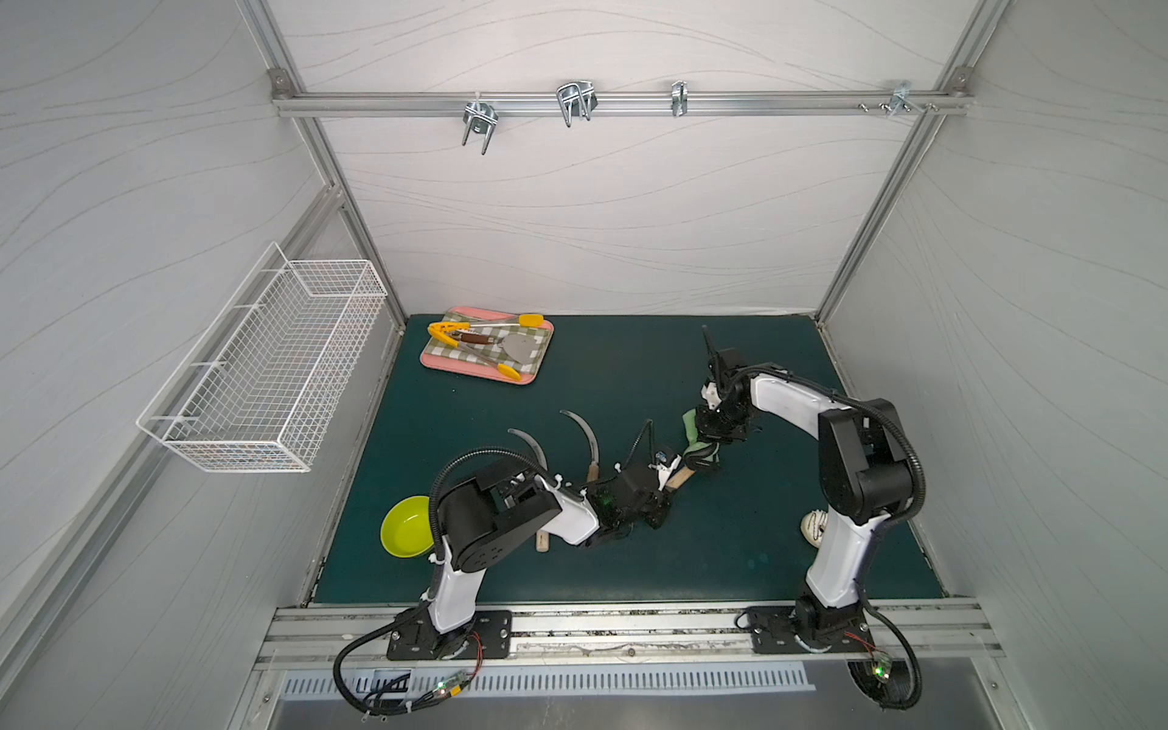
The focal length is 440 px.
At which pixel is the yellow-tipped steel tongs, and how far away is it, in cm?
(533, 320), 121.1 cm
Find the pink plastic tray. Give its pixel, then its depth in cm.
(508, 346), 114.5 cm
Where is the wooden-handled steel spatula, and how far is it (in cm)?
(521, 348), 115.2 cm
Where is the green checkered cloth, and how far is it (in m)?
(478, 337), 1.171 m
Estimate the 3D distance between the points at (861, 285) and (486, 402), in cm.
98.6
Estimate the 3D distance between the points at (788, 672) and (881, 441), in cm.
43.6
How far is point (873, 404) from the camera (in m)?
0.554
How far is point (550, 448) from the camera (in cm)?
97.2
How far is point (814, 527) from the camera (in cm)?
84.4
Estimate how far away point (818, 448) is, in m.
0.561
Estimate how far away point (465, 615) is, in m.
0.631
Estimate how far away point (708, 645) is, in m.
0.743
